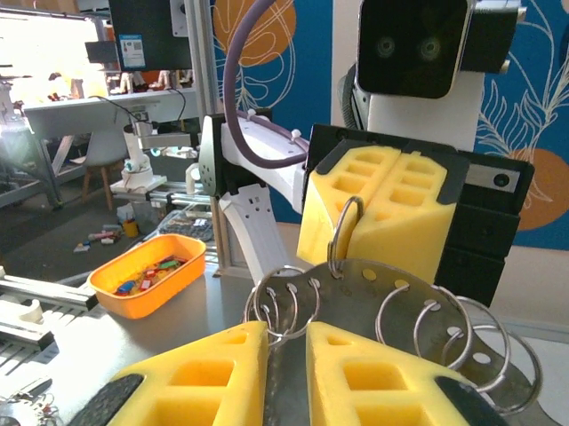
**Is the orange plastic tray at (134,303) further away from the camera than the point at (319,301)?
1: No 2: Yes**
2

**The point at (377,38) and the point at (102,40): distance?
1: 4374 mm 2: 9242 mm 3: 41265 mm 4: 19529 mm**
1

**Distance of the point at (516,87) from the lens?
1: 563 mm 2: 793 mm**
1

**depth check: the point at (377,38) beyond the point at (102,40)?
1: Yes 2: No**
2

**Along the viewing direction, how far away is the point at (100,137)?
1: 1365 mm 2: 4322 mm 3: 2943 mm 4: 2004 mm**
3

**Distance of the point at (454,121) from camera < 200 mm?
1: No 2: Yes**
2

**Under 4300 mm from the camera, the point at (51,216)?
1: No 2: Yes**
2

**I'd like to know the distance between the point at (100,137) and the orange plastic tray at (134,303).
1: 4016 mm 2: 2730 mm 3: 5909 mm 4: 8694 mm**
2

